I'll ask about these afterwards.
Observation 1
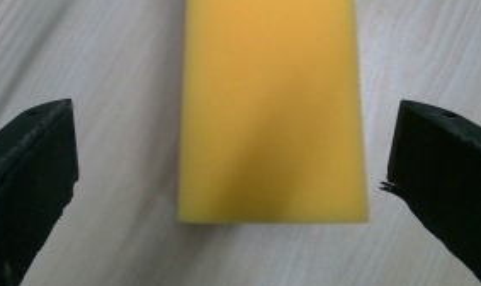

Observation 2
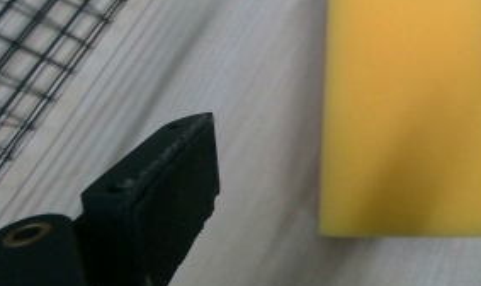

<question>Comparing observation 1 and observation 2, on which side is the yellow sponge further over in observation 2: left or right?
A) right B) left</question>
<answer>A)</answer>
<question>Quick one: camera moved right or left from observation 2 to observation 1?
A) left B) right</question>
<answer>B)</answer>
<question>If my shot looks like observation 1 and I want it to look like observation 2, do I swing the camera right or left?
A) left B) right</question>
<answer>A)</answer>
